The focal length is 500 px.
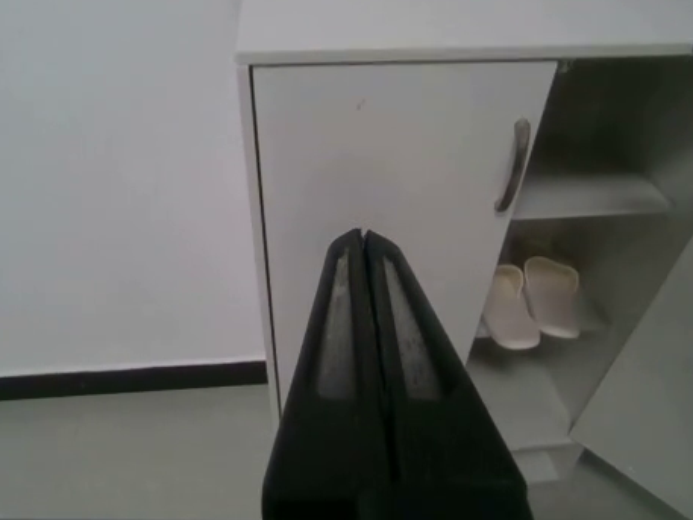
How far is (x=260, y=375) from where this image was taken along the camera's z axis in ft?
3.59

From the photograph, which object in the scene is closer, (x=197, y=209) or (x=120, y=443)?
(x=197, y=209)

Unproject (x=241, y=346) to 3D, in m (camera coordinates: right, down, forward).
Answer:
(-0.229, 0.188, 1.064)

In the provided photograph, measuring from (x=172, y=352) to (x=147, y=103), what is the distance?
1.790ft

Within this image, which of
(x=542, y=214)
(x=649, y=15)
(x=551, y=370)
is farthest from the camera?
(x=551, y=370)

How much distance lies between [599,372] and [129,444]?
0.92 meters

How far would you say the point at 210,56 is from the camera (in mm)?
686

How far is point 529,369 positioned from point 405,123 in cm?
73.9

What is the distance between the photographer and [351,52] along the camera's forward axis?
40.0cm

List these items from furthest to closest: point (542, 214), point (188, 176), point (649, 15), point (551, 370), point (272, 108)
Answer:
point (551, 370) → point (188, 176) → point (542, 214) → point (649, 15) → point (272, 108)

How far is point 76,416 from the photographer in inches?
41.07

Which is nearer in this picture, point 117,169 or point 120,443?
point 117,169

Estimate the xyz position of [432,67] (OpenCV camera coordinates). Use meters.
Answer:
(0.072, -0.162, 0.423)

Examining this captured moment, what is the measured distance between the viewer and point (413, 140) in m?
0.46

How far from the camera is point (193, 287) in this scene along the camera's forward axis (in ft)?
3.08

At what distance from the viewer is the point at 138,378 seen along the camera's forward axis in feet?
3.47

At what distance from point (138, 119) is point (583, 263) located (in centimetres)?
76.6

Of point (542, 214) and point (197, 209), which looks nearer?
point (542, 214)

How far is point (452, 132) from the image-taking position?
465mm

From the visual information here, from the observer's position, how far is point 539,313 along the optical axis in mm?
812

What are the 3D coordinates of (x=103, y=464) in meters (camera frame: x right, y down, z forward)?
(-0.497, 0.419, 0.979)

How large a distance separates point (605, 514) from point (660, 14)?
2.855 feet

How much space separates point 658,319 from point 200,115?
2.360ft
